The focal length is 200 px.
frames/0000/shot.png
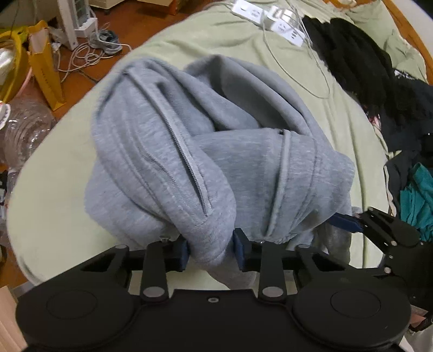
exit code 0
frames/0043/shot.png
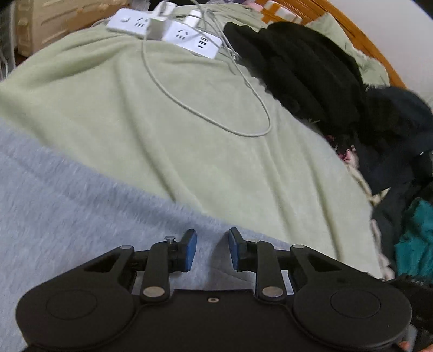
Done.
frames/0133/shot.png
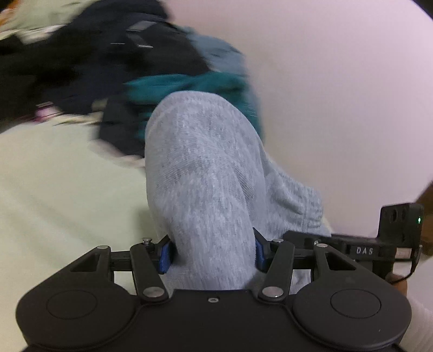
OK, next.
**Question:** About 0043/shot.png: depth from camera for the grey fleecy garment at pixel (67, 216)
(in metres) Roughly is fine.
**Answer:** It's roughly 0.11 metres from the lens.

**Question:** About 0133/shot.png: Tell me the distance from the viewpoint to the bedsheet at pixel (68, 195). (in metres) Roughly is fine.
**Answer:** Around 0.30 metres.

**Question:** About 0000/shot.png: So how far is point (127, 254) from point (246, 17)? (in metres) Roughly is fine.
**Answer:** It's about 0.59 metres.

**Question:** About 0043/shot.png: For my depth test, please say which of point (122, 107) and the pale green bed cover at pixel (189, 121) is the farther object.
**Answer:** Looks like the pale green bed cover at pixel (189, 121).

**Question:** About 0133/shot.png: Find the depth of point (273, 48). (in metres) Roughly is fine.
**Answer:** Point (273, 48) sits about 0.81 metres away.

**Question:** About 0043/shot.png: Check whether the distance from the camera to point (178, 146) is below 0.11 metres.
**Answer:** No.

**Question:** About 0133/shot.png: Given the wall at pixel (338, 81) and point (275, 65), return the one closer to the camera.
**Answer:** The wall at pixel (338, 81), it seems.

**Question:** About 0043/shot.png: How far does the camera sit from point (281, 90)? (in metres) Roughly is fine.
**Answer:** 0.36 metres from the camera.

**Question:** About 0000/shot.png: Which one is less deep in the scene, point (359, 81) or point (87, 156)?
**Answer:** Point (87, 156) sits closer.

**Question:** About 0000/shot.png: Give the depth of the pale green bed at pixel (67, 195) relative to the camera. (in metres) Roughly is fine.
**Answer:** Approximately 0.25 metres.

